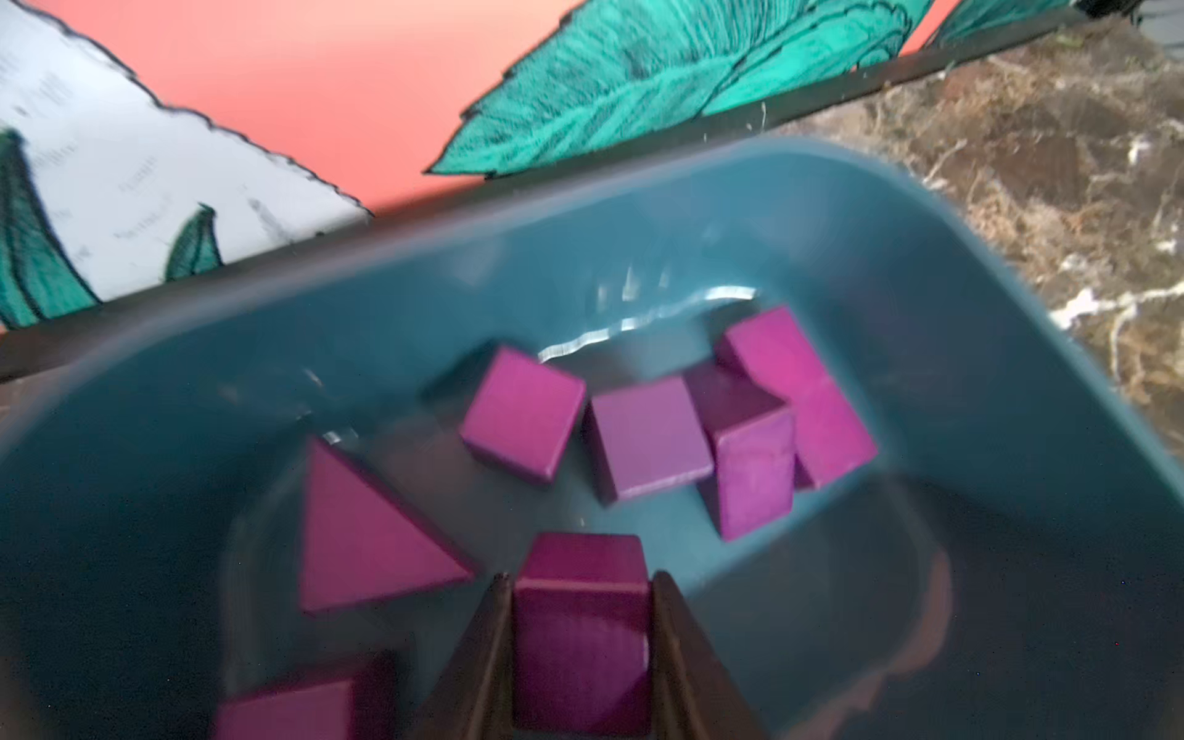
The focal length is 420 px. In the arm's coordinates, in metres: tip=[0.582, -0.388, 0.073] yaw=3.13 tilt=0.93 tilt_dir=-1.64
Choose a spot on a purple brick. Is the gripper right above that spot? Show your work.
Purple brick: at (581, 639)
Going straight down, the gripper lands at: (582, 593)
Gap right in the image ≈ -0.002 m
Gap up in the image ≈ -0.007 m
Image right, in the arm's axes = (cos(yaw), sin(yaw)) = (cos(3.13), sin(3.13)) = (-1.000, 0.012)
Image up, in the arm's axes = (-sin(yaw), cos(yaw)) = (-0.012, -1.000)
Move = gap right × image right + gap up × image up = -0.002 × (-1.000, 0.012) + (-0.007) × (-0.012, -1.000) = (0.002, 0.007) m
Goal = tip + move = (0.582, -0.388) + (0.002, 0.007) = (0.584, -0.381) m
Distance to move = √(0.002² + 0.007²) = 0.007 m
Lined up (within 0.02 m)? 0.007 < 0.02, so yes
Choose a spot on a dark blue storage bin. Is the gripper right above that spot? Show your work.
Dark blue storage bin: at (639, 245)
Going straight down, the gripper lands at: (582, 593)
Gap right in the image ≈ 0.019 m
Gap up in the image ≈ 0.094 m
Image right, in the arm's axes = (cos(yaw), sin(yaw)) = (cos(3.13), sin(3.13)) = (-1.000, 0.012)
Image up, in the arm's axes = (-sin(yaw), cos(yaw)) = (-0.012, -1.000)
Move = gap right × image right + gap up × image up = 0.019 × (-1.000, 0.012) + 0.094 × (-0.012, -1.000) = (-0.020, -0.094) m
Goal = tip + move = (0.582, -0.388) + (-0.020, -0.094) = (0.562, -0.482) m
Distance to move = √((-0.020)² + (-0.094)²) = 0.096 m
Lined up (within 0.02 m)? 0.096 ≥ 0.02, so no
